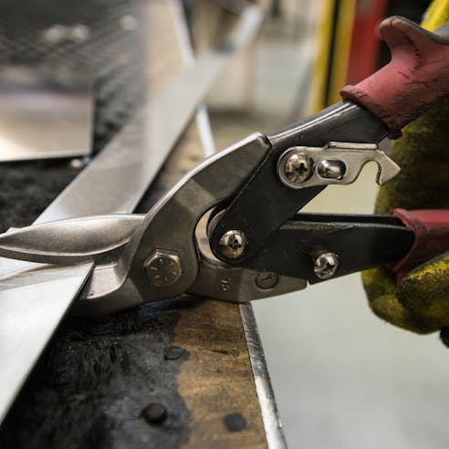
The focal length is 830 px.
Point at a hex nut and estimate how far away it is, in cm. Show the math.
Location: (162, 267)
Endpoints: (151, 285), (173, 251)
Size in pixels = sqrt((173 - 151)**2 + (285 - 251)**2) = 40 px
True size ~ 1.3 cm
Depth = focal length * true size / size in pixels = 830 * 1.3 / 40 = 27.0 cm
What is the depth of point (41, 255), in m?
0.269
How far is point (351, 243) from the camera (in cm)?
28.3
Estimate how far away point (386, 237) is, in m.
0.284
